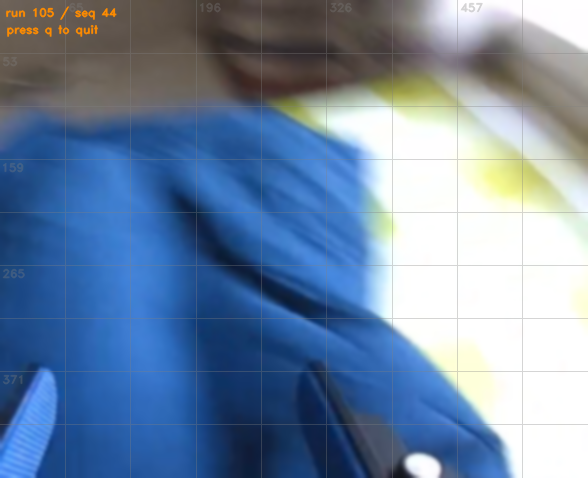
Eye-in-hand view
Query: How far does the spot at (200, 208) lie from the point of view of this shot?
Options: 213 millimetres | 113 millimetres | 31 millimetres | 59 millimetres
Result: 213 millimetres
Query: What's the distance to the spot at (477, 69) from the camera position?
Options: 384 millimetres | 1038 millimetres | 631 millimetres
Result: 384 millimetres
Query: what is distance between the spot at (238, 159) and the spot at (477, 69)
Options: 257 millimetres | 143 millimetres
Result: 257 millimetres
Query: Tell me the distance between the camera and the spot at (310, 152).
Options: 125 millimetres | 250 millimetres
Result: 250 millimetres
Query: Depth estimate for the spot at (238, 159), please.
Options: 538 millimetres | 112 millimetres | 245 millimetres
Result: 245 millimetres
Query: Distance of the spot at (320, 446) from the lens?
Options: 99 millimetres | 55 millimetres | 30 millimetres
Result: 99 millimetres
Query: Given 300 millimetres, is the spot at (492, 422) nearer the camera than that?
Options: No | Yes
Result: Yes
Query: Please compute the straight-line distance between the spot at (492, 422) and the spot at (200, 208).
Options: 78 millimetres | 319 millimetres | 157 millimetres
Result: 157 millimetres
